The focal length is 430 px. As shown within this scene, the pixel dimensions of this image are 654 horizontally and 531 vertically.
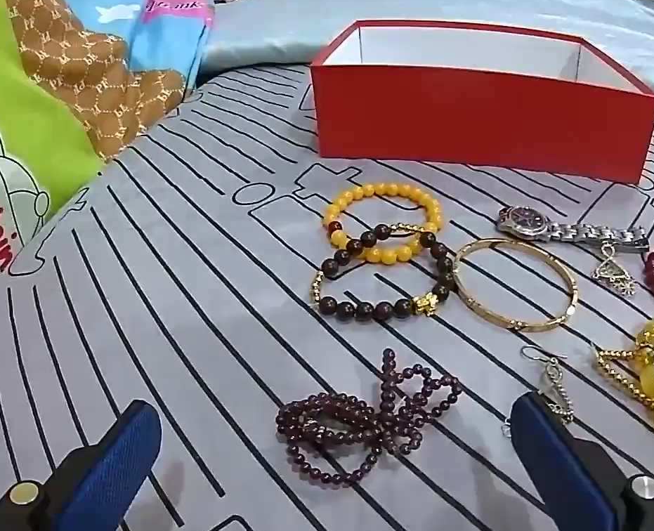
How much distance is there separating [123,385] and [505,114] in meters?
0.251

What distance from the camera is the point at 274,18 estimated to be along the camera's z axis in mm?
553

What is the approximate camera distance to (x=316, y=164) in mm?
284

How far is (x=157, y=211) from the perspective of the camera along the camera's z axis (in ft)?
0.849

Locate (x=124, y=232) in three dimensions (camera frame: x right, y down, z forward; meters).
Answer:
(-0.124, -0.021, 0.245)

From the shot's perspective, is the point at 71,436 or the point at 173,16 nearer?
the point at 71,436

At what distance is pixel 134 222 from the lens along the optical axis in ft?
0.824

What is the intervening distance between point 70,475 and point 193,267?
0.148m

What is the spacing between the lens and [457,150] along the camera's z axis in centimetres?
26.1

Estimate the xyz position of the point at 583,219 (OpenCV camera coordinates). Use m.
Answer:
(0.147, -0.027, 0.216)

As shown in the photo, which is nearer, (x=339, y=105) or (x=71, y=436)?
(x=71, y=436)

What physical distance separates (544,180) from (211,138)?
25.0 cm

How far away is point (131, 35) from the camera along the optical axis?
1.438ft

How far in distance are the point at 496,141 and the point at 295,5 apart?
1.801 ft

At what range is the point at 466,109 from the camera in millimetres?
240

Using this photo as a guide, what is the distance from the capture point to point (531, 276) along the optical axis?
0.190 meters

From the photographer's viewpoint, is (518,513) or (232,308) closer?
(518,513)

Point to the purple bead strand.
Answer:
[367,418]
